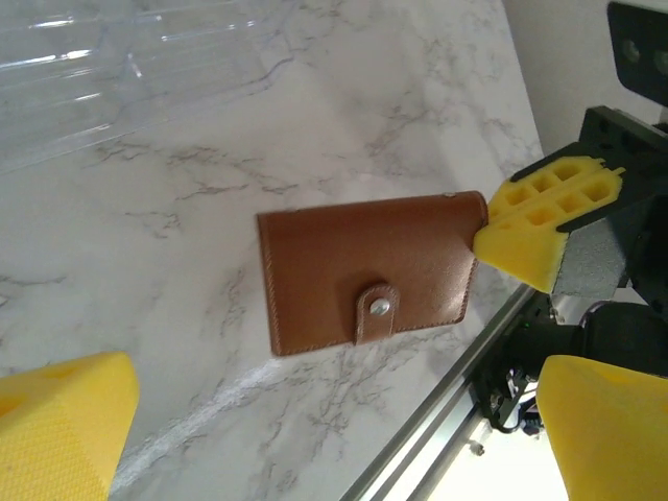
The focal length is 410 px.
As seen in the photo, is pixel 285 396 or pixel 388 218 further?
pixel 285 396

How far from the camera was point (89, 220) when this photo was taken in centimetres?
19.6

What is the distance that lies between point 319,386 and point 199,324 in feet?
0.318

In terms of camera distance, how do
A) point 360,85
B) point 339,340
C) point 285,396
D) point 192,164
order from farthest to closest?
1. point 360,85
2. point 285,396
3. point 192,164
4. point 339,340

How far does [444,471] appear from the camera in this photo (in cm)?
35.9

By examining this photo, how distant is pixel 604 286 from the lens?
184mm

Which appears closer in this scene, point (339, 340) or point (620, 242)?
point (620, 242)

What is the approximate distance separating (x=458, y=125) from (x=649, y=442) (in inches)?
16.26

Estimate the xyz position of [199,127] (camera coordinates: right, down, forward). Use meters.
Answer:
(-0.078, -0.071, 0.238)

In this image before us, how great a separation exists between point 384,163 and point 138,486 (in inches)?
10.90

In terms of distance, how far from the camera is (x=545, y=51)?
1.986 feet

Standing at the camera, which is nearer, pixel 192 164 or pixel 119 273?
pixel 119 273

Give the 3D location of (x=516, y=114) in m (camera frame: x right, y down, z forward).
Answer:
(0.241, -0.177, 0.534)

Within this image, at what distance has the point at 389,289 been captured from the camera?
190 millimetres

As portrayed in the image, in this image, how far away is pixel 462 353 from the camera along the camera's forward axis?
15.52 inches

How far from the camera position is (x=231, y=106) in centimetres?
25.3

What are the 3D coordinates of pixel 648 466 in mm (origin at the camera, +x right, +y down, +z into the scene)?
(49, 34, 63)

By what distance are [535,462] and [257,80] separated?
1.666ft

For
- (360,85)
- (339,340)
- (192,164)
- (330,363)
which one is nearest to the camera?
(339,340)

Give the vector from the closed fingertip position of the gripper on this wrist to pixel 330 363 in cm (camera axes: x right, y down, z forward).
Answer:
(-0.3, 5.0, 19.0)

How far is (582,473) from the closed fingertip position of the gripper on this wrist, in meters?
0.052

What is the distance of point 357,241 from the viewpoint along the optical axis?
17.7 centimetres

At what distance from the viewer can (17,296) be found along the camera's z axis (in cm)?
17.5

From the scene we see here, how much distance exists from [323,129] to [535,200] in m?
0.169

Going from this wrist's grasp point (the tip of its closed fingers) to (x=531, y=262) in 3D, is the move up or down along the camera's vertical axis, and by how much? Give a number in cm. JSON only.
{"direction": "up", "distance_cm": 2.4}

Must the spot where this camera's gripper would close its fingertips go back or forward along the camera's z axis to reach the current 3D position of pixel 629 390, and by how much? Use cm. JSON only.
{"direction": "back", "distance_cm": 2.3}

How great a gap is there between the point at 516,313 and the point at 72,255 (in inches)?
17.47
